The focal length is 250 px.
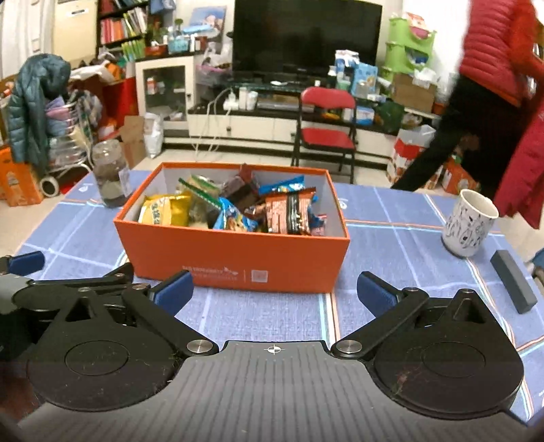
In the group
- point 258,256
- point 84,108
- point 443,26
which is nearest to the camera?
point 258,256

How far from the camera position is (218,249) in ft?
0.937

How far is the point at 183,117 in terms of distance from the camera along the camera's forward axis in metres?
1.656

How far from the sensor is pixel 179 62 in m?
1.400

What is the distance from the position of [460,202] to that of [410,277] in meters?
0.177

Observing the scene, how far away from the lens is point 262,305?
31.7 centimetres

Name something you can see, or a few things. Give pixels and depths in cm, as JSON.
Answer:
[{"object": "orange cardboard box", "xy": [237, 261], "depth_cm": 29.8}]

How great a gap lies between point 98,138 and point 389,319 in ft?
6.092

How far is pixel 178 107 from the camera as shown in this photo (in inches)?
65.70

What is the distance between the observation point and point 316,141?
4.011 feet

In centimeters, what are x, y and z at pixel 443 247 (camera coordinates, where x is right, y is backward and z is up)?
(33.4, -43.2, -6.9)

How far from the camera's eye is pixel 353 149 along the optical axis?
47.90 inches

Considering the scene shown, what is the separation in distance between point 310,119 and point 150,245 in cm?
139.4

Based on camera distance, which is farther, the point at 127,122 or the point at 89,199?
the point at 127,122

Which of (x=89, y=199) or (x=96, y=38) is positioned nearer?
(x=89, y=199)

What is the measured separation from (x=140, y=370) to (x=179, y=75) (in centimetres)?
189.3

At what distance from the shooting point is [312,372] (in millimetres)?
50

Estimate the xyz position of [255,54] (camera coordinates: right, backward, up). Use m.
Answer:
(-0.159, -1.557, 1.127)
